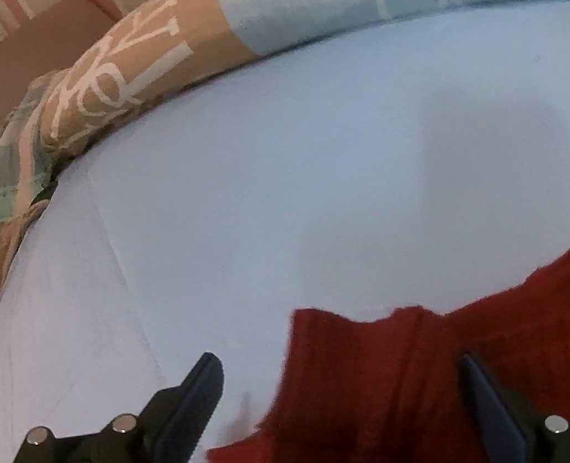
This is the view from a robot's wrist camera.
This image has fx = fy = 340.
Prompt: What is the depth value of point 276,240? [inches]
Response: Roughly 8.0 inches.

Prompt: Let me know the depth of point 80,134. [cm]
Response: I'd estimate 63.3 centimetres.

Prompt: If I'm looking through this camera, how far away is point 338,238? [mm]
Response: Somewhere near 182 millimetres.

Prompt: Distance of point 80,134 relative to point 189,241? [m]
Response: Best guess: 0.592 metres.

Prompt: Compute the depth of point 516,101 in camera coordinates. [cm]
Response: Its depth is about 18.7 centimetres.

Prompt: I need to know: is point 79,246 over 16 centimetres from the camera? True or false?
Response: True

